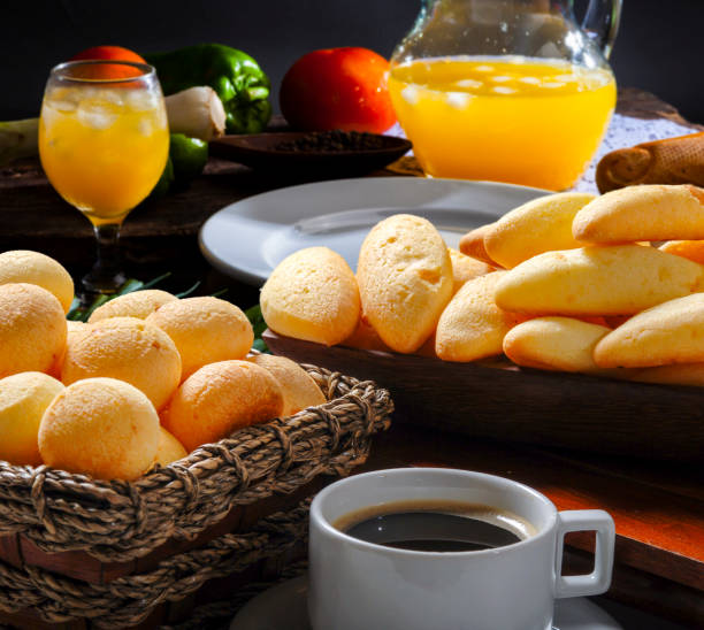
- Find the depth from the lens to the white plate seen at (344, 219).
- The distance between the camera and the white plate seen at (344, 219) comes out to 0.918 meters.
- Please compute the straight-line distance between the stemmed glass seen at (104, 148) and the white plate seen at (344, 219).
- A string stretched from the stemmed glass seen at (104, 148) to the white plate seen at (344, 219) would measure 0.154 meters.
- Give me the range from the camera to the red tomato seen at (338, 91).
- The red tomato seen at (338, 91) sits 1.214 meters from the camera.
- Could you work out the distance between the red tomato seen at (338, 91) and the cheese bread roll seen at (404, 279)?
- Measured point to point, the red tomato seen at (338, 91) and the cheese bread roll seen at (404, 279) are 0.572 meters apart.
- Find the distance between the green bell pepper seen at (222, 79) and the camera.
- In this image, the depth of the green bell pepper seen at (222, 79) is roughly 1.232 meters.
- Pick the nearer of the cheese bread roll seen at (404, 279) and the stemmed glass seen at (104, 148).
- Weighing the cheese bread roll seen at (404, 279) against the stemmed glass seen at (104, 148) for camera distance, the nearer is the cheese bread roll.
